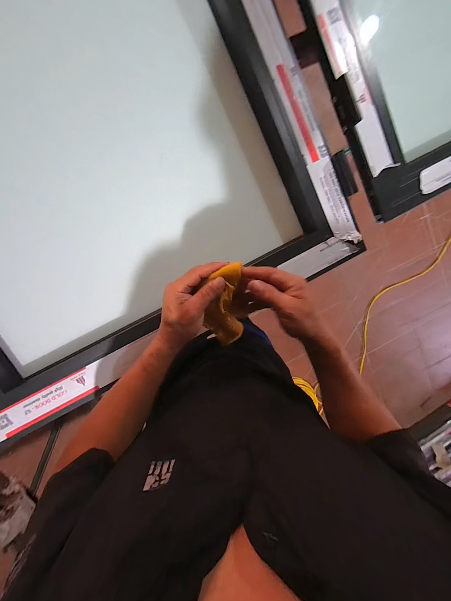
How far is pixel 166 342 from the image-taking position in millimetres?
318

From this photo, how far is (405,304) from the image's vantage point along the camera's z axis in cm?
156.6

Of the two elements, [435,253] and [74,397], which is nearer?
[74,397]

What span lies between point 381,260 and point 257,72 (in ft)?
4.821

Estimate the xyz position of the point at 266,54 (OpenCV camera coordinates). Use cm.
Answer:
(7.4, -44.5, 40.0)

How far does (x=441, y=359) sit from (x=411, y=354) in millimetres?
229

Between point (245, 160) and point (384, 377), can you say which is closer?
point (245, 160)

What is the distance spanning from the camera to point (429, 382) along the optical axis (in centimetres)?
159.9

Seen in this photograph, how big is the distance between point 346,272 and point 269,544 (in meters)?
1.514

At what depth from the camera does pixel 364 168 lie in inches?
18.36

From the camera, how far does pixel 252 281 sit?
0.297 meters

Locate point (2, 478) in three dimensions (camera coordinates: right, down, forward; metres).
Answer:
(-1.274, 1.021, 1.264)

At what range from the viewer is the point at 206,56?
42.6 cm

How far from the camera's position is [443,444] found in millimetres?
1600

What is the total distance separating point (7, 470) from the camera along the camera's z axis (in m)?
1.277

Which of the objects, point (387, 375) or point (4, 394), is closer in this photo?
point (4, 394)

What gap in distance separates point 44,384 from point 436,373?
225.4 centimetres

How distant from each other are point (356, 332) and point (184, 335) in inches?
59.59

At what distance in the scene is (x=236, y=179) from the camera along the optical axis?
46.7 centimetres

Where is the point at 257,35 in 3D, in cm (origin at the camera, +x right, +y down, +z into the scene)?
(5.8, -47.5, 39.6)

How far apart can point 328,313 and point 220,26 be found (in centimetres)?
136.8
